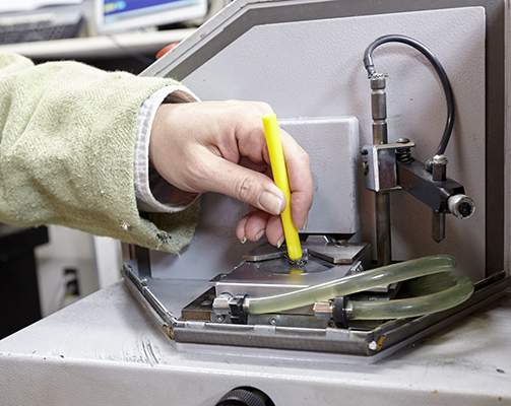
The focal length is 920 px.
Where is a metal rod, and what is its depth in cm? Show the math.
Location: (380, 196)
Endpoints: (378, 74), (384, 263)
Span in the image = sqrt((384 - 378)^2 + (263 - 74)^2) = 189 px
Actual span ≈ 14.7 cm
Depth = focal length * actual span / span in the image = 920 * 14.7 / 189 = 71.6 cm
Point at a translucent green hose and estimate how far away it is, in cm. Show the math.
Location: (376, 281)
Endpoints: (244, 306), (469, 281)
Span in the image = sqrt((469 - 244)^2 + (306 - 281)^2) = 226 px
Actual span ≈ 15.5 cm
Depth = focal length * actual span / span in the image = 920 * 15.5 / 226 = 63.1 cm
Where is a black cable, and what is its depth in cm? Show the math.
Location: (435, 66)
Endpoints: (385, 36), (453, 126)
Span in the image = sqrt((453 - 385)^2 + (126 - 36)^2) = 113 px
Actual span ≈ 8.6 cm
Depth = focal length * actual span / span in the image = 920 * 8.6 / 113 = 70.0 cm
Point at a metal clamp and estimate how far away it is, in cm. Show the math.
Location: (382, 165)
Endpoints: (372, 190), (391, 143)
Span in the image = sqrt((391 - 372)^2 + (190 - 143)^2) = 51 px
Actual span ≈ 3.9 cm
Depth = focal length * actual span / span in the image = 920 * 3.9 / 51 = 70.4 cm
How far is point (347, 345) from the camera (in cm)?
61.4
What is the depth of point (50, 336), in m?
0.70
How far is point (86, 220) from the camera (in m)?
0.79
